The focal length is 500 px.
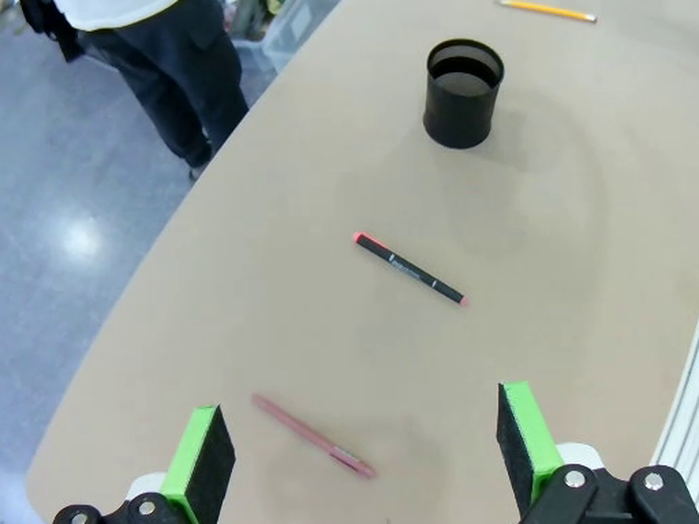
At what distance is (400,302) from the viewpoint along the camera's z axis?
0.508 m

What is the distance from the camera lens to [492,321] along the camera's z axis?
49.1 cm

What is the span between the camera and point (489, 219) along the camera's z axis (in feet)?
1.737

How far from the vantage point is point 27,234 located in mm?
1749

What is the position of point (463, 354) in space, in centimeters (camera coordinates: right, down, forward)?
(11.4, 9.2, 48.2)

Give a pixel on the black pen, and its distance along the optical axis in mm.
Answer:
(408, 269), 510 mm

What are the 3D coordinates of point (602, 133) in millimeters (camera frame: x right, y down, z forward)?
(318, -163, 553)

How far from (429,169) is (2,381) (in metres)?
1.828

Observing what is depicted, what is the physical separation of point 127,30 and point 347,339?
82.7 centimetres

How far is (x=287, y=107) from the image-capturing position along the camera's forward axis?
610mm

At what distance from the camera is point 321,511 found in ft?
1.452

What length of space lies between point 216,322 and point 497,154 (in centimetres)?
37.3

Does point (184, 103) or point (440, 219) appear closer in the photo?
point (440, 219)

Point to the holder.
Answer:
(463, 94)

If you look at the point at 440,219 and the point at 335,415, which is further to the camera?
the point at 440,219

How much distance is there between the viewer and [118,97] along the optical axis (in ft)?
6.337

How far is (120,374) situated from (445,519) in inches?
15.00

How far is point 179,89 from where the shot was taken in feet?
4.208

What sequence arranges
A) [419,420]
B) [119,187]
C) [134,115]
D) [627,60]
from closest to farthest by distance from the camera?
[419,420] < [627,60] < [119,187] < [134,115]
